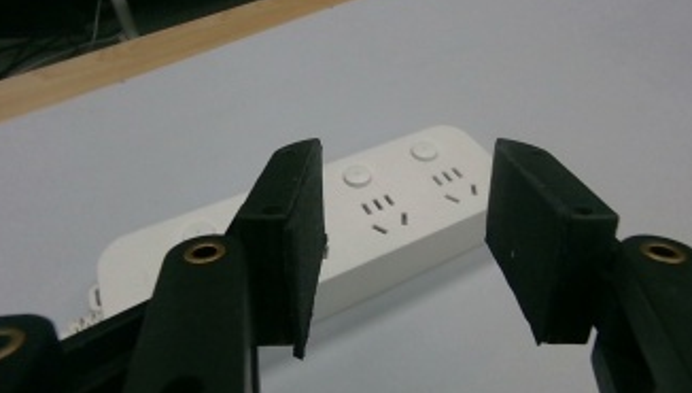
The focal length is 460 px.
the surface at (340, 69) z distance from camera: 0.375 m.
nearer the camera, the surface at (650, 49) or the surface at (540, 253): The surface at (540, 253).
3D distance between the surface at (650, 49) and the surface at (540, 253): 0.415 m.
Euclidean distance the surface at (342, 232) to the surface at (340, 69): 0.197 m.
